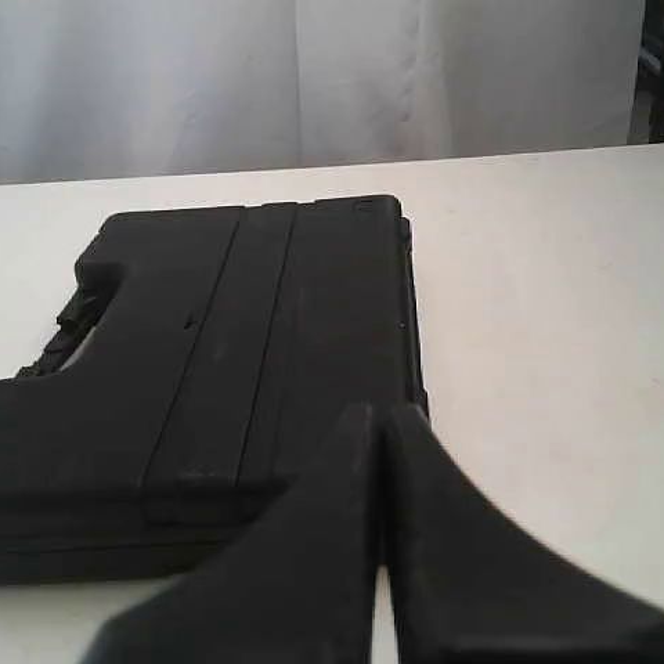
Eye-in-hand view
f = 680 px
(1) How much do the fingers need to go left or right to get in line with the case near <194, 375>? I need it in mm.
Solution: Left: 86 mm
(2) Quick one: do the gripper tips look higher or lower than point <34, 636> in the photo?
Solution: Higher
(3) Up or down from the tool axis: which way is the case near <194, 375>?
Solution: Down
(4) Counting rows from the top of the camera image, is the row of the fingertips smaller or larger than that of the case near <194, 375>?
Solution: Larger
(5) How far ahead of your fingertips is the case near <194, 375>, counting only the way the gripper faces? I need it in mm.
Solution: About 202 mm
